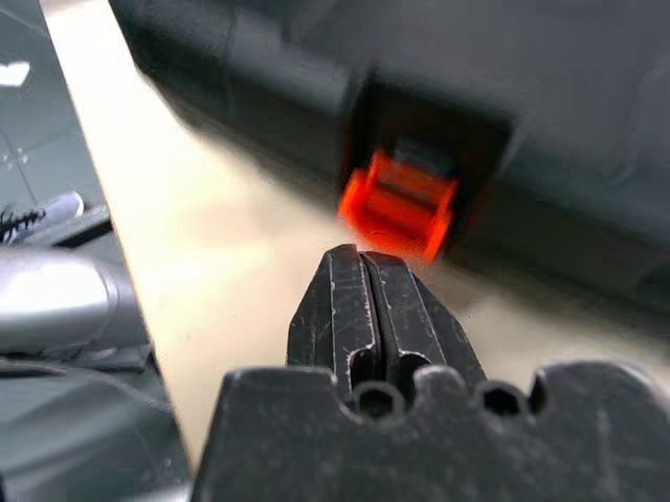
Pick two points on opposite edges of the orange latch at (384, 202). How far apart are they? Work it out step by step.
Real size ≈ 2.8 cm
Opposite edges: (347, 187), (448, 227)
Size in the image = √((448 − 347)² + (227 − 187)²) = 109 px
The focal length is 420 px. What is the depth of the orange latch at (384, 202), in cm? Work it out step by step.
Depth = focal length × real size ÷ size in the image = 420 × 2.8 ÷ 109 = 10.8 cm
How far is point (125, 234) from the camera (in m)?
0.15
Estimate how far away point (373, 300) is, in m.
0.07
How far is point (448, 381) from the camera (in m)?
0.05
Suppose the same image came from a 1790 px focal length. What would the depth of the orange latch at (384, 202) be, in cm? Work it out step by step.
Depth = focal length × real size ÷ size in the image = 1790 × 2.8 ÷ 109 = 46.0 cm
